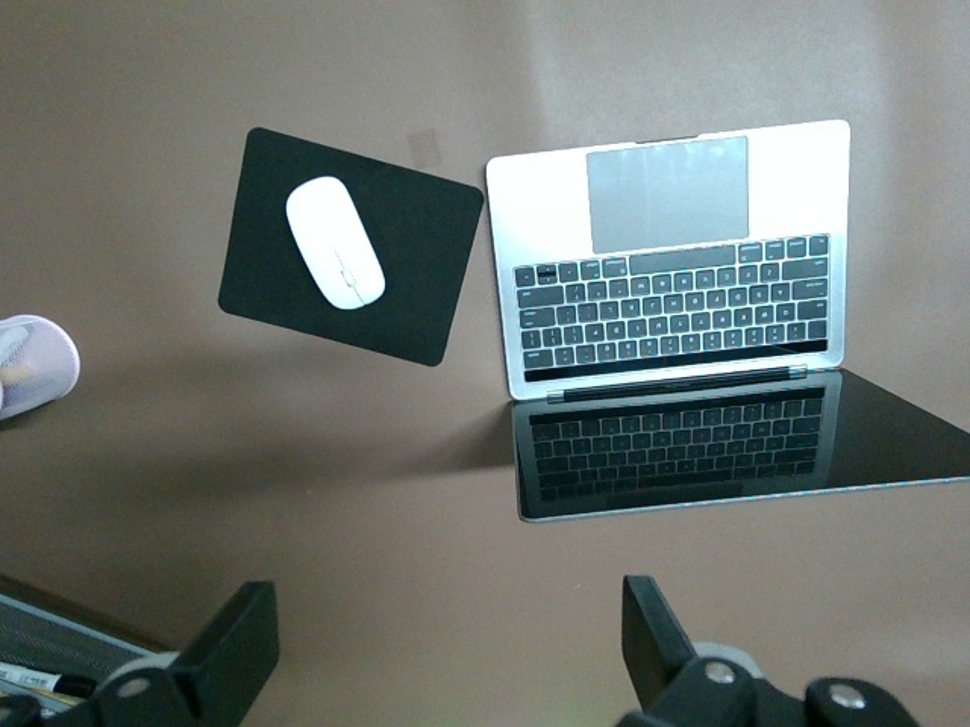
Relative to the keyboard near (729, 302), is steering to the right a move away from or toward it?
Toward
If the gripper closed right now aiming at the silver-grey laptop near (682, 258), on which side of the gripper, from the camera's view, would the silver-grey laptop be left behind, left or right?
Right
